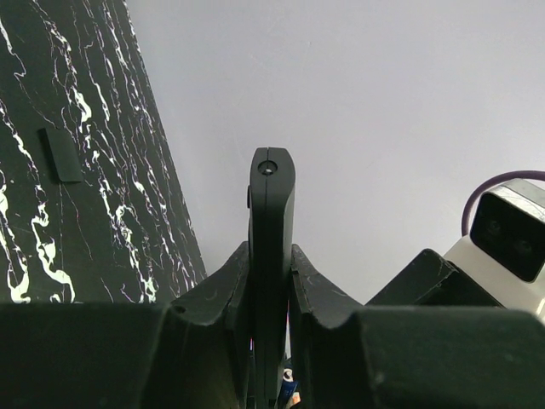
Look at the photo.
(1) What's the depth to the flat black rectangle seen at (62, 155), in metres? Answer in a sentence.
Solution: In camera coordinates, the flat black rectangle seen at (62, 155) has a depth of 0.349 meters.
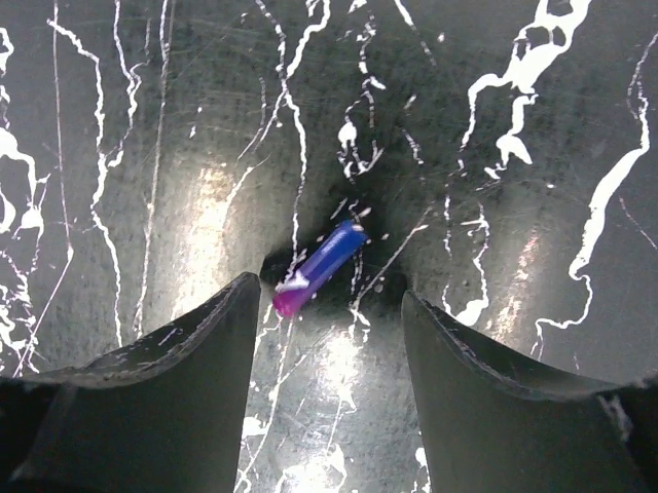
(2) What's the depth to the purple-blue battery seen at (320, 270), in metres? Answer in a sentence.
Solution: In camera coordinates, the purple-blue battery seen at (320, 270) has a depth of 0.148 meters.
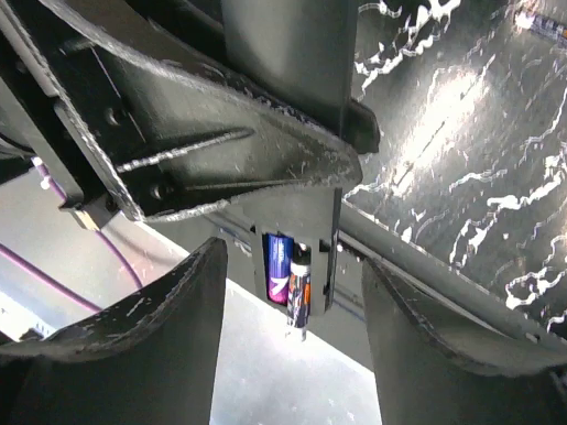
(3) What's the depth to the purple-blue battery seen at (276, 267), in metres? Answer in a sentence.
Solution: In camera coordinates, the purple-blue battery seen at (276, 267) has a depth of 0.185 meters.
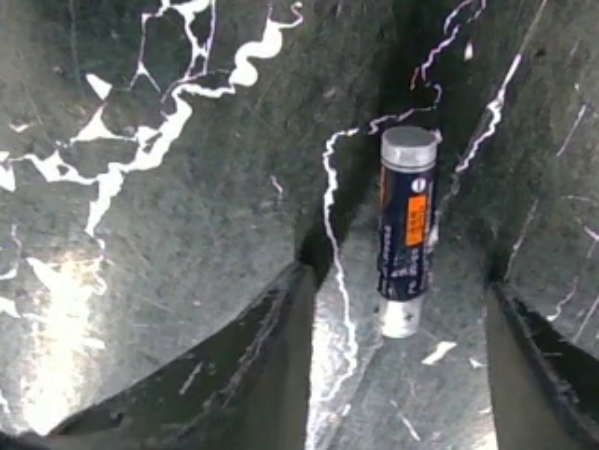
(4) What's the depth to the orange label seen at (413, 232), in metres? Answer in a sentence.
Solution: In camera coordinates, the orange label seen at (413, 232) has a depth of 0.133 meters.
